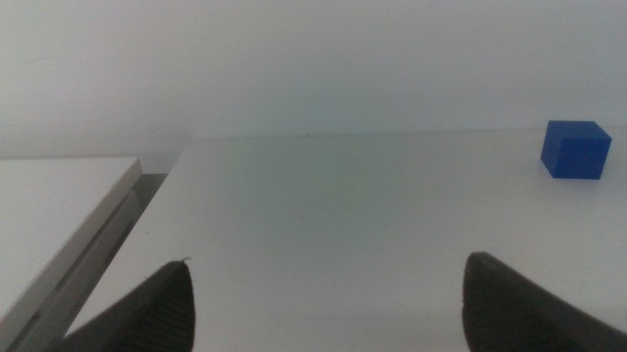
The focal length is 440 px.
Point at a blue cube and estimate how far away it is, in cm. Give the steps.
Location: (575, 150)
Edge pixels: (574, 179), (577, 121)
Apparent span = sqrt((577 - 574)^2 + (179 - 121)^2) = 58 px
Actual span: about 6.6 cm
Depth = focal length * actual span / apparent span = 440 * 6.6 / 58 = 50.1 cm
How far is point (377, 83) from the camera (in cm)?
60.1
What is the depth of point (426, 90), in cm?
60.3
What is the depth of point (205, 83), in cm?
61.3
